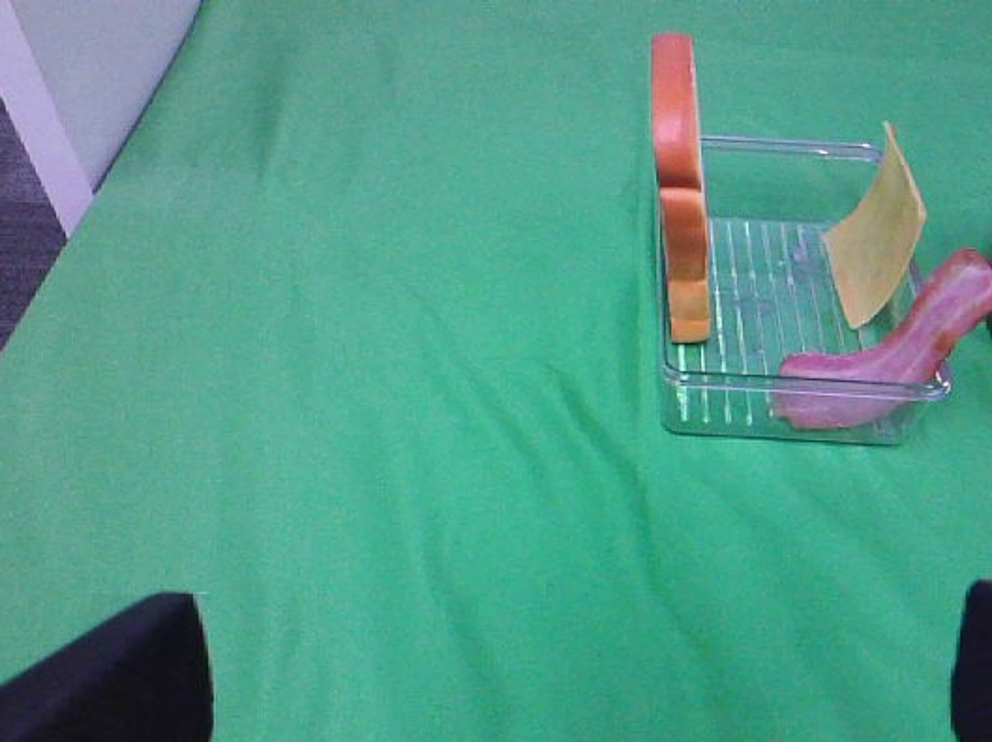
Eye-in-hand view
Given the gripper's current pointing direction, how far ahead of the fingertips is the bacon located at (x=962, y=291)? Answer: Close to 31.5 cm.
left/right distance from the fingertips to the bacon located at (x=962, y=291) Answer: Best guess: 18.0 cm right.
